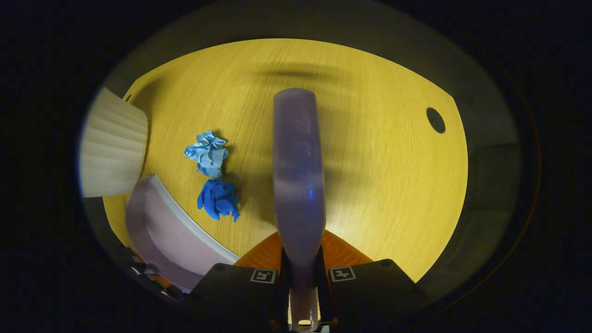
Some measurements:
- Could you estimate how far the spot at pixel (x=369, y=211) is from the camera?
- 17.1 centimeters
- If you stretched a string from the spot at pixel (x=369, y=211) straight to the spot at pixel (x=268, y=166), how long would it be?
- 14.5 centimeters
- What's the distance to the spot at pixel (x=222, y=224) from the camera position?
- 17.8 centimeters
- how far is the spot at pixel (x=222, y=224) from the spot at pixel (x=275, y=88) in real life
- 22.5 centimeters
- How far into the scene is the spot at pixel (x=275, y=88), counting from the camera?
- 16.8 centimeters
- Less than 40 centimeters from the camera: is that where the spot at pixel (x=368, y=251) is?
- yes
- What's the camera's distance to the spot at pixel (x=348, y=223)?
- 17.2 centimeters
